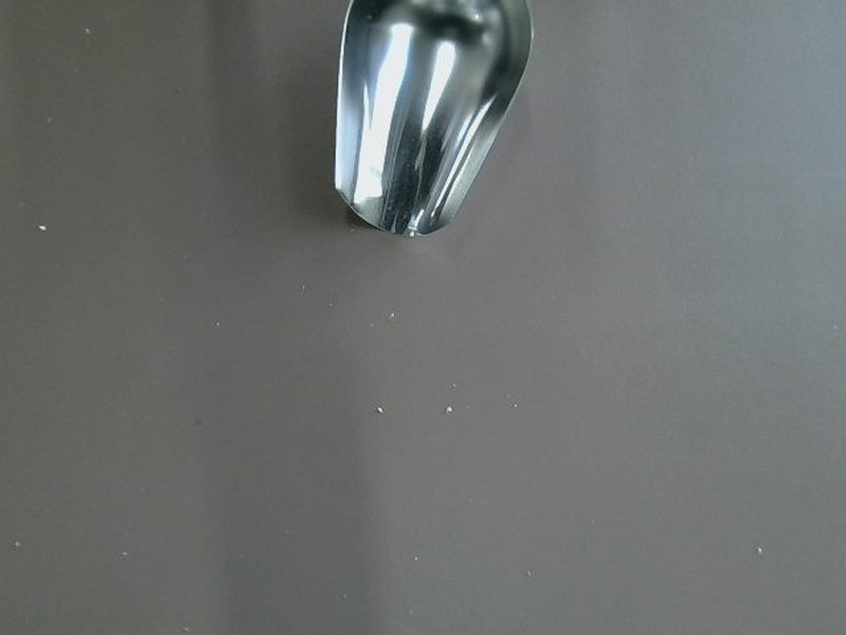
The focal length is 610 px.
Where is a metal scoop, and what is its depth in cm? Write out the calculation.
Location: (431, 107)
Opposite edges: (336, 114), (502, 119)
Size in the image = √((502 - 336)² + (119 - 114)²) = 166 px
Real size ≈ 8.8 cm
Distance = focal length × real size / size in the image = 610 × 8.8 / 166 = 32.3 cm
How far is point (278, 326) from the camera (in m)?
0.355
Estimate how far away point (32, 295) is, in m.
0.361
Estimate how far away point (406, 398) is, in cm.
35.2
